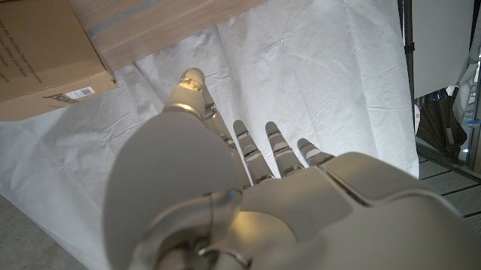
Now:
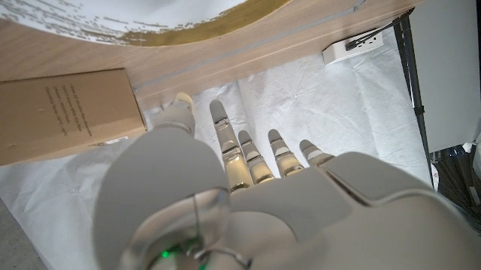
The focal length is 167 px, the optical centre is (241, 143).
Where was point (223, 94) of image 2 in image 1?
[202, 44]
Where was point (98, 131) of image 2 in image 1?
[49, 77]
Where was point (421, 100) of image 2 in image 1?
[412, 35]
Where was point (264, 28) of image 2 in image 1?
out of view
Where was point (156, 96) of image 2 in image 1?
[123, 47]
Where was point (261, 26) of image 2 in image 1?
out of view
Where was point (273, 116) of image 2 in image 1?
[258, 66]
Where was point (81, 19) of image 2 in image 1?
out of view
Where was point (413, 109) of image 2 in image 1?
[404, 46]
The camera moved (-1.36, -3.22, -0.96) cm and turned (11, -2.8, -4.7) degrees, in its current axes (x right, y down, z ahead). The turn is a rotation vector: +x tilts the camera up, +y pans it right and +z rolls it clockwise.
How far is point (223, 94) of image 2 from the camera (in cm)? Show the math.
Match in image 1: (202, 44)
Lens distortion: small, but non-square pixels can throw off triangulation
Depth ≈ 60.1 cm
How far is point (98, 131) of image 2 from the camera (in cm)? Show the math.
Match in image 1: (49, 77)
Lens distortion: small, but non-square pixels can throw off triangulation
Depth ≈ 21.3 cm
